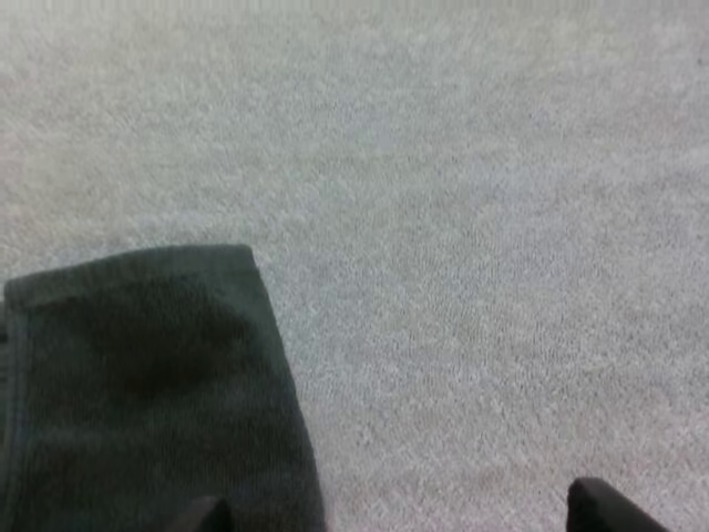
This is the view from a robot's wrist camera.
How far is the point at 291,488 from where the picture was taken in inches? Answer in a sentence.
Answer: The distance between the lens and the point at 291,488 is 12.3 inches.
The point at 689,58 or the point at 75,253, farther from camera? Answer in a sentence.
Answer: Between the point at 689,58 and the point at 75,253, the greater distance from the camera belongs to the point at 689,58.
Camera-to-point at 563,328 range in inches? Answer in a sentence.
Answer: Measured from the camera, the point at 563,328 is 13.9 inches away.
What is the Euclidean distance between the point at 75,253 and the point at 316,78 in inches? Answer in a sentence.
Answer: The point at 75,253 and the point at 316,78 sit about 6.2 inches from each other.
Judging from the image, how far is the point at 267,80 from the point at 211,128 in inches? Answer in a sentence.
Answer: The distance of the point at 267,80 from the point at 211,128 is about 1.6 inches.
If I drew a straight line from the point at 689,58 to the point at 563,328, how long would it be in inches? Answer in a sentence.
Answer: A string stretched from the point at 689,58 to the point at 563,328 would measure 7.5 inches.
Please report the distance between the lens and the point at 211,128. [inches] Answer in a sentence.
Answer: The point at 211,128 lies at roughly 14.2 inches from the camera.
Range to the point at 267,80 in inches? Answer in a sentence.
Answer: The distance between the lens and the point at 267,80 is 14.6 inches.
